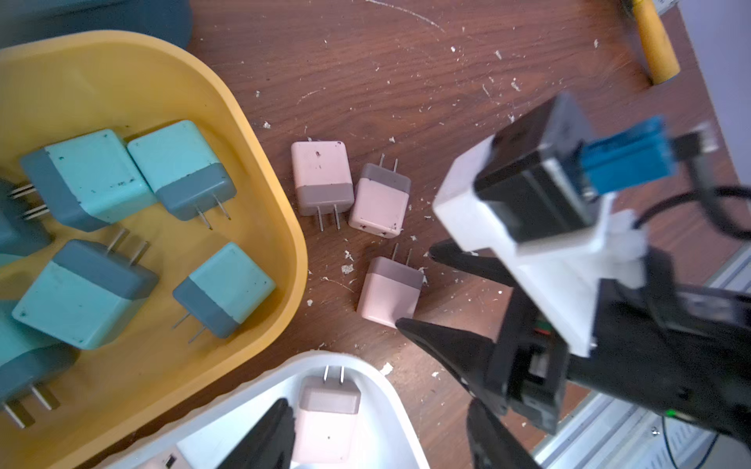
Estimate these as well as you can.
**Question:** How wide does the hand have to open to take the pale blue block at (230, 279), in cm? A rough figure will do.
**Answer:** roughly 4 cm

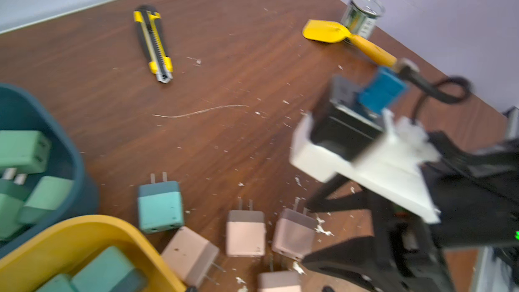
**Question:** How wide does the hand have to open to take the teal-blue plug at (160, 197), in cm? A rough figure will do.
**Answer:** roughly 4 cm

